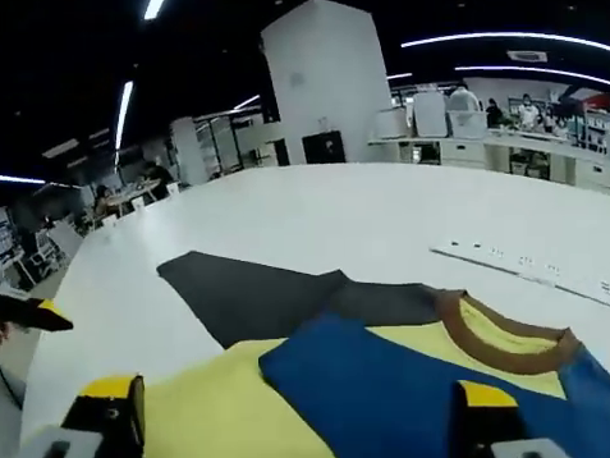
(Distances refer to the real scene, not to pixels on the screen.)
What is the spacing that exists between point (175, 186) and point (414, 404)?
1.49 m

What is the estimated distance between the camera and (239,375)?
18.4cm

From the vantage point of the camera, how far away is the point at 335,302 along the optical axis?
0.856 feet

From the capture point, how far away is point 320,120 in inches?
107.10

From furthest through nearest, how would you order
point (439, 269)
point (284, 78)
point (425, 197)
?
point (284, 78)
point (425, 197)
point (439, 269)

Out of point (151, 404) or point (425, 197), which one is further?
point (425, 197)

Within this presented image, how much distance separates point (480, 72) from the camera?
4.10m

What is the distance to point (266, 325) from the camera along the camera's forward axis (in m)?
0.24

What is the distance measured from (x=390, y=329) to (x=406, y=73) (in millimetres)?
6170

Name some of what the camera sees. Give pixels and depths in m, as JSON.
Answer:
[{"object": "white pillar", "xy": [319, 83], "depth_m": 2.576}, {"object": "thin dotted strip", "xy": [522, 265], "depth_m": 0.246}, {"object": "white table", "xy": [380, 204], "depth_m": 0.545}, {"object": "yellow cloth", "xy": [253, 442], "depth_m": 0.129}]

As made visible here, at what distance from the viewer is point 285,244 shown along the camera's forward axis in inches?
16.86

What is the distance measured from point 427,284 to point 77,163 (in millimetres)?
6381

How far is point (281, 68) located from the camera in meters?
2.83

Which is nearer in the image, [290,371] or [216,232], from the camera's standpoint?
[290,371]

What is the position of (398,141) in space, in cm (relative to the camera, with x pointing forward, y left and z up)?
(225.4, -84.1, 80.3)

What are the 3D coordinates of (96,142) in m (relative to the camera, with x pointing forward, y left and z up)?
(4.257, 4.355, 1.981)

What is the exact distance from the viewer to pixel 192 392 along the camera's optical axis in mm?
171

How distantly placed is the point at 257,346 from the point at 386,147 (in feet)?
9.28
